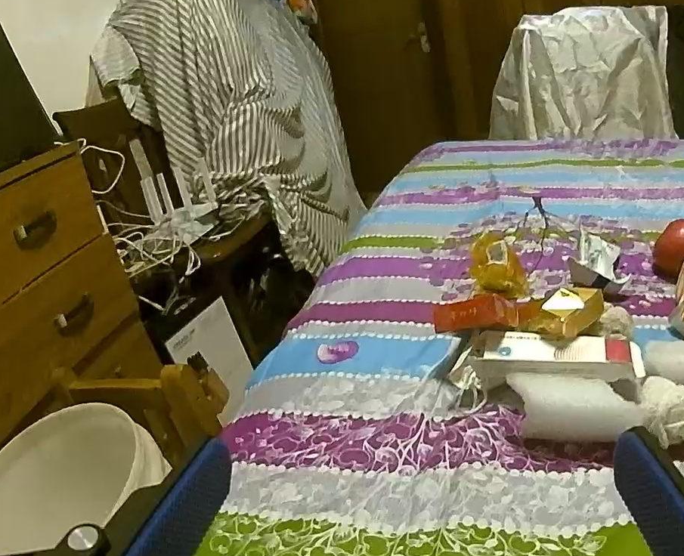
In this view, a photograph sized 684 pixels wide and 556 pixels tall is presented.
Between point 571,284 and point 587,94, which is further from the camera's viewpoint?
point 587,94

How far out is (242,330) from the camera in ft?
4.241

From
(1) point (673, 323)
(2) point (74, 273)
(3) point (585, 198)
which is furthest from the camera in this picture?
(2) point (74, 273)

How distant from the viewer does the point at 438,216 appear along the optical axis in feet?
2.578

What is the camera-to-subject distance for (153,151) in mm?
1513

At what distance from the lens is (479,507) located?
255mm

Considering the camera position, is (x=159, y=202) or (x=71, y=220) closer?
(x=71, y=220)

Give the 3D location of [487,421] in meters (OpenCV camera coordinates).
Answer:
(0.107, 0.107, 0.322)

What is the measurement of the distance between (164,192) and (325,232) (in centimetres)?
59.2

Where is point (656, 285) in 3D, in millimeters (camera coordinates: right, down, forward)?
(370, 4, 460)

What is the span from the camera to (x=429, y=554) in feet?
0.762

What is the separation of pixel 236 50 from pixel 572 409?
5.160 ft

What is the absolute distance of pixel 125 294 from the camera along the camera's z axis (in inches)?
38.20

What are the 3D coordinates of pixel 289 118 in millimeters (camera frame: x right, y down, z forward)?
(-206, -576, 1611)

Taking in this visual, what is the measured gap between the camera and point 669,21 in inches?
56.84

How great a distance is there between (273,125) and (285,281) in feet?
1.778

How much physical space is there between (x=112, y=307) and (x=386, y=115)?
2169 mm

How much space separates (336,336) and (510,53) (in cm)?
183.4

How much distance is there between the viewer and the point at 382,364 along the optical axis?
17.06 inches

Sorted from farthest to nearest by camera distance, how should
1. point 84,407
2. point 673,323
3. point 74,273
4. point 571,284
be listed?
point 74,273, point 571,284, point 84,407, point 673,323

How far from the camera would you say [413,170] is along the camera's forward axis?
3.671 feet

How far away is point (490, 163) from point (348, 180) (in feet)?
3.957

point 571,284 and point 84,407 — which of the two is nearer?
point 84,407
